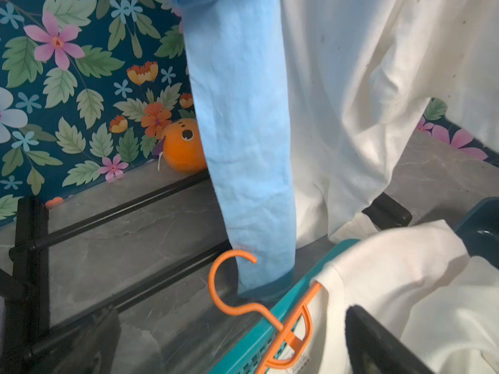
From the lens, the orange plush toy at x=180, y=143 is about 46.4 centimeters away.
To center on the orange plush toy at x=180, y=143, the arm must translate left.
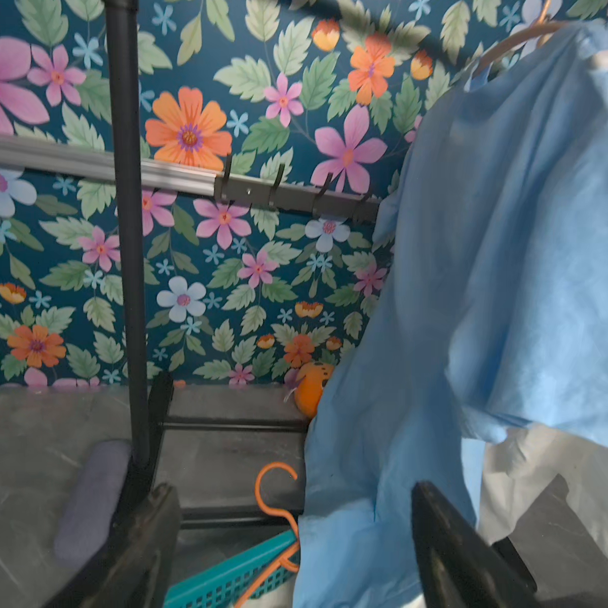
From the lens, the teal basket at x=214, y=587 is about 34.7 centimeters away.
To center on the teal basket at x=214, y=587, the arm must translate left.
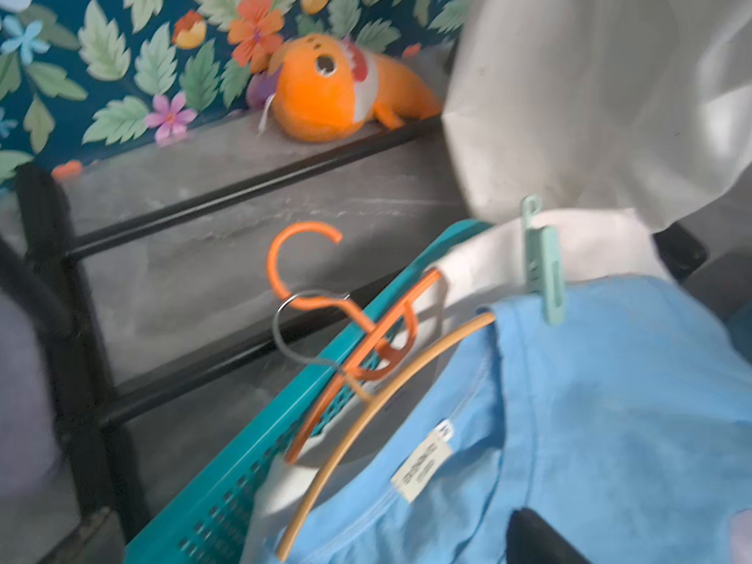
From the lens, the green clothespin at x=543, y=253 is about 26.8 centimeters away.
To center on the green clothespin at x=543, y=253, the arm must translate right.
